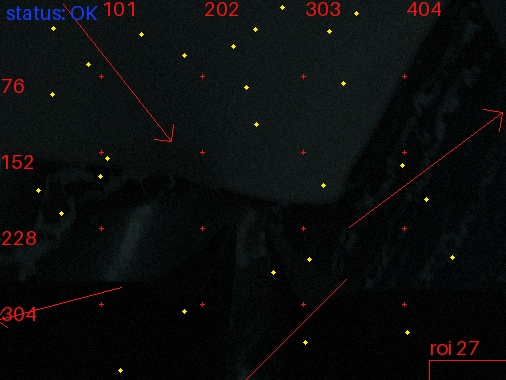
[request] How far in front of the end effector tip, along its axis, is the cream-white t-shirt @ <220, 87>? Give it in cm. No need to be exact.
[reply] Approx. 7 centimetres
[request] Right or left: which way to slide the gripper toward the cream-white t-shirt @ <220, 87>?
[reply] Left
